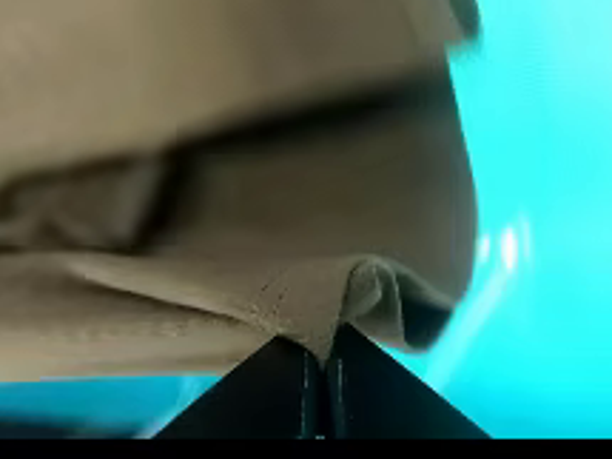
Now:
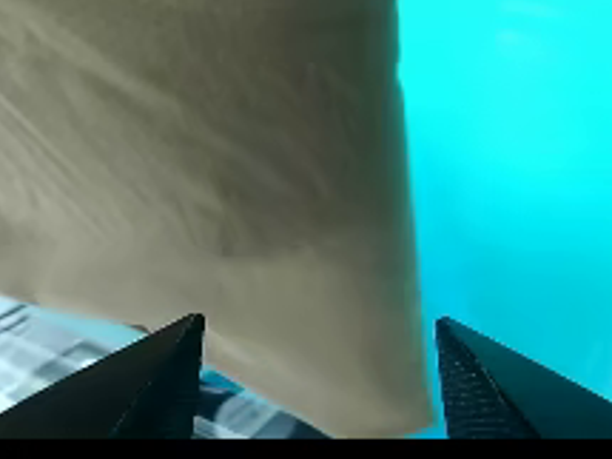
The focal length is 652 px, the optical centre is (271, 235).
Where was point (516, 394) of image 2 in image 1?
on the gripper
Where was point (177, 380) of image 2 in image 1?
on the gripper
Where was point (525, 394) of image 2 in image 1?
on the gripper
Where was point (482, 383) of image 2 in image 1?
on the gripper
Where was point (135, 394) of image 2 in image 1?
on the gripper
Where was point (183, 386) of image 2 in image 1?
on the gripper
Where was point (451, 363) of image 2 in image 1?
on the gripper
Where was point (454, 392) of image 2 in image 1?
on the gripper
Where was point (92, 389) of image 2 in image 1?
on the gripper
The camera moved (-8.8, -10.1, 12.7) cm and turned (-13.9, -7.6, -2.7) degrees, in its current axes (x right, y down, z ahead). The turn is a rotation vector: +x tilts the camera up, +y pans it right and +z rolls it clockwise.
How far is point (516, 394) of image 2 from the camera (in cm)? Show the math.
Same point in image 1: it moves with the camera, so can't triangulate
Estimated depth ~ 12.0 cm
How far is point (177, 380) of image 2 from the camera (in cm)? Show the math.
Same point in image 1: it moves with the camera, so can't triangulate
Estimated depth ~ 14.5 cm
